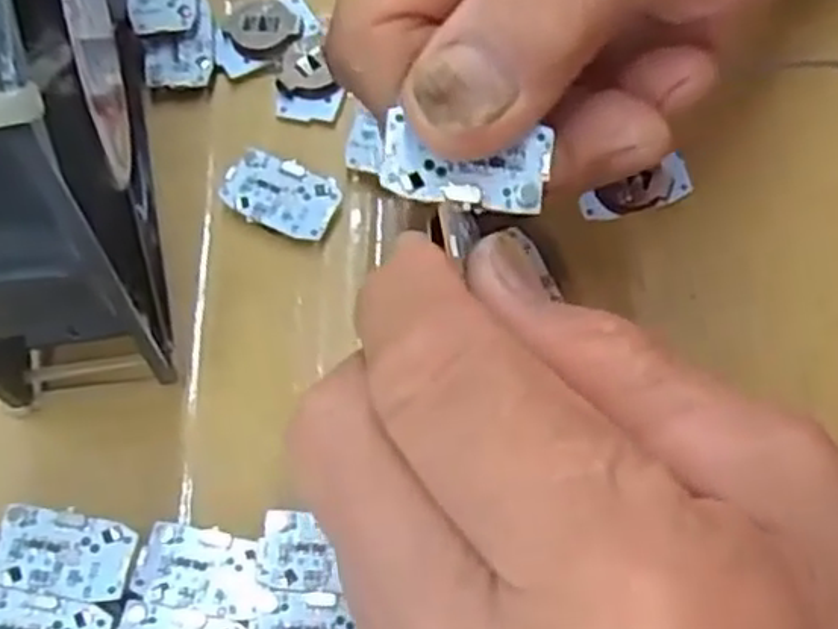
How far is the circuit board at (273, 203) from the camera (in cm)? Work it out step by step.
Opposite edges: (225, 173), (335, 219)
Physical span ≈ 3.1 cm
Span in pixels = √((335 − 225)² + (219 − 173)²) = 119 px
Focal length ≈ 910 px
Distance = focal length × physical span / span in pixels = 910 × 3.1 / 119 = 23.7 cm
